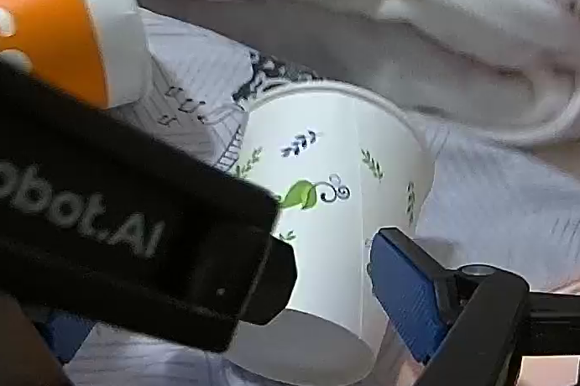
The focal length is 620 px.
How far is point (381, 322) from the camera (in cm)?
16.1
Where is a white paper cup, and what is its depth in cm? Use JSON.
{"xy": [346, 169], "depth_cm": 17.9}
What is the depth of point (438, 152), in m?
0.268
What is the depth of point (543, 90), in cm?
27.1
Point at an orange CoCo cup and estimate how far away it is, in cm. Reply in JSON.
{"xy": [57, 10], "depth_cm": 21.8}
